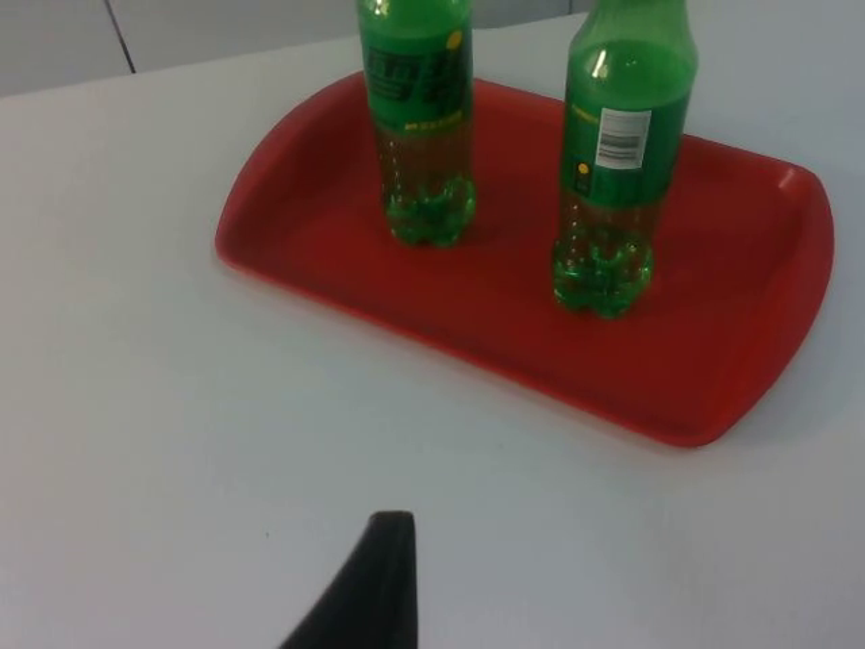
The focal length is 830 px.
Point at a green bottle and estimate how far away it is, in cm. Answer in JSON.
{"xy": [631, 60], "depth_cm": 38.2}
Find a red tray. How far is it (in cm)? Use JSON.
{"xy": [673, 371], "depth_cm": 48.3}
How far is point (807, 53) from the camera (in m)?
0.69
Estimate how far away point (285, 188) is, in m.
0.59
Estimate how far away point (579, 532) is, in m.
0.42
